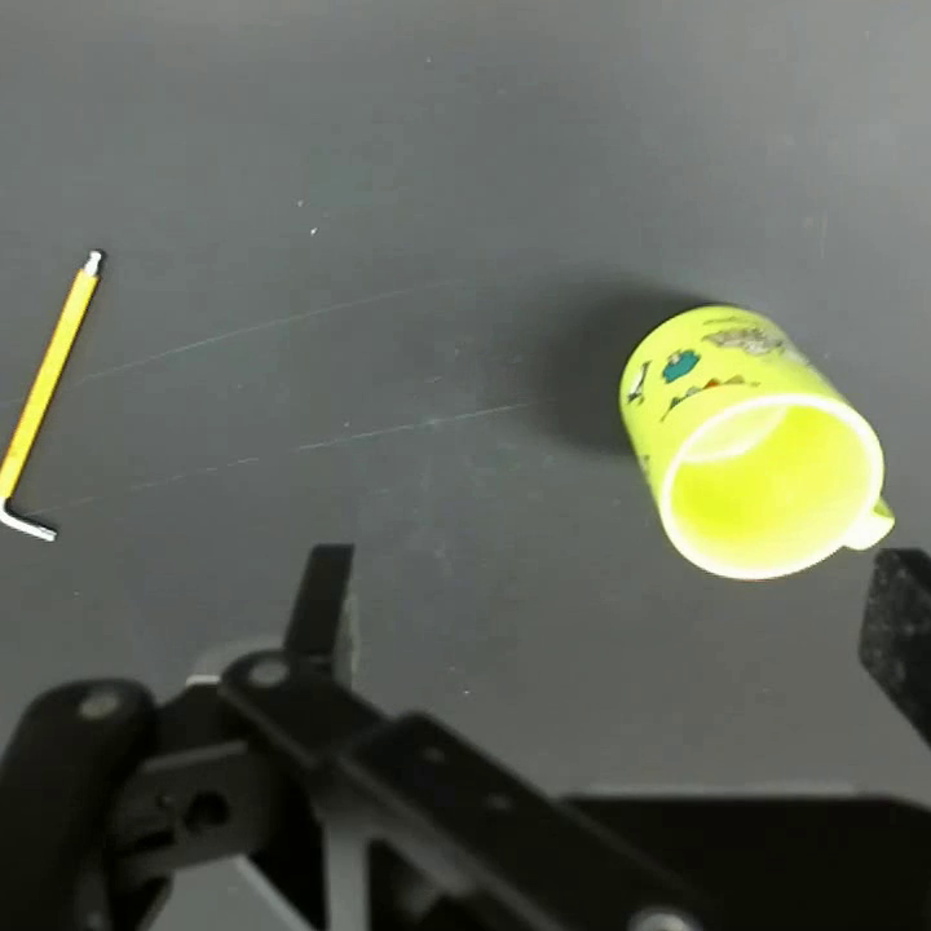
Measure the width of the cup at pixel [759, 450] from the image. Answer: Roughly 7.9 centimetres.
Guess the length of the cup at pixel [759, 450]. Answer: Roughly 12.2 centimetres.
